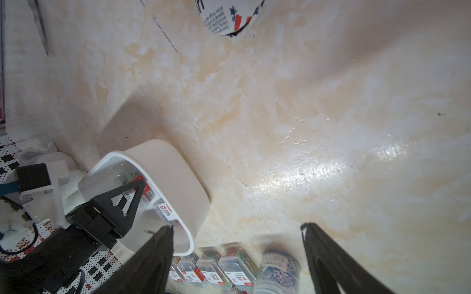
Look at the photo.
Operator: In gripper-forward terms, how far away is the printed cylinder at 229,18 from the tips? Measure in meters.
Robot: About 0.084 meters.
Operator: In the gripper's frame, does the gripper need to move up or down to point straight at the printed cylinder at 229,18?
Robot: Up.
